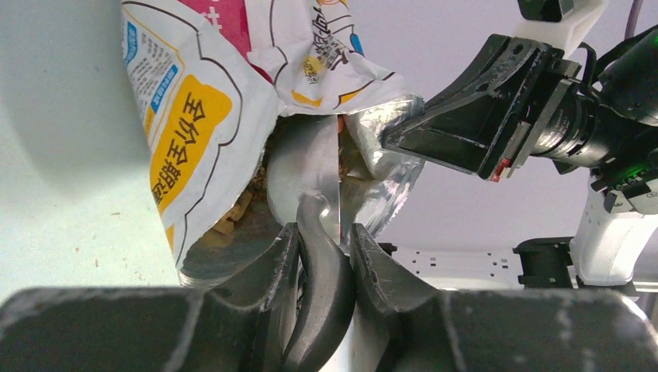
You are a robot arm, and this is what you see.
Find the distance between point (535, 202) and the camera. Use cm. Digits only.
77.0
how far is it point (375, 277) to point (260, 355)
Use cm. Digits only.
3.5
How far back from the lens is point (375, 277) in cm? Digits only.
8.5
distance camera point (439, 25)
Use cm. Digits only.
66.4
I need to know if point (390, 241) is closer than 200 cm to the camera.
Yes
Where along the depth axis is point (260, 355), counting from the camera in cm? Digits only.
6.0
